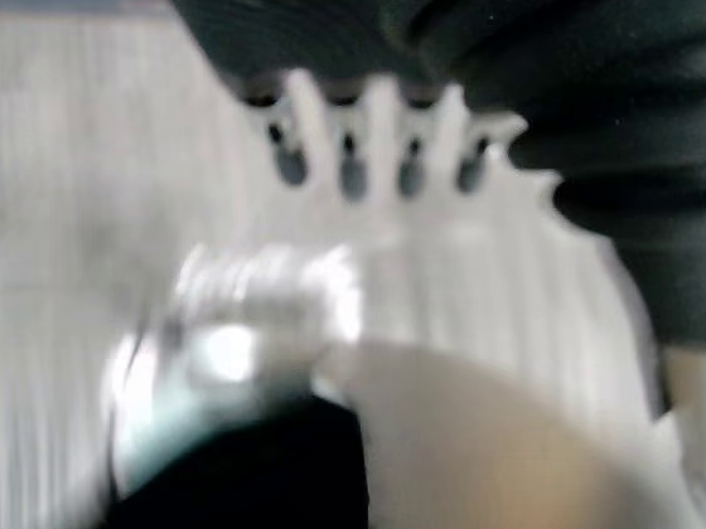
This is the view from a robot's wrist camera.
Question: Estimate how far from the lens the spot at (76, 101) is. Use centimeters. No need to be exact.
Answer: About 54cm

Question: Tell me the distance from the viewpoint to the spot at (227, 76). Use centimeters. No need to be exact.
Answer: About 8cm

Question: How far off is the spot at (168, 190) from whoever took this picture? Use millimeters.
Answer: About 551mm

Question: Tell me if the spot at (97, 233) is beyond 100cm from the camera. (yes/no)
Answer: No

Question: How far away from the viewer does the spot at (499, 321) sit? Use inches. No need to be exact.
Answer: About 24in

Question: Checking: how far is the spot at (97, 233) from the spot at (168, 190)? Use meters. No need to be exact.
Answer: About 0.12m

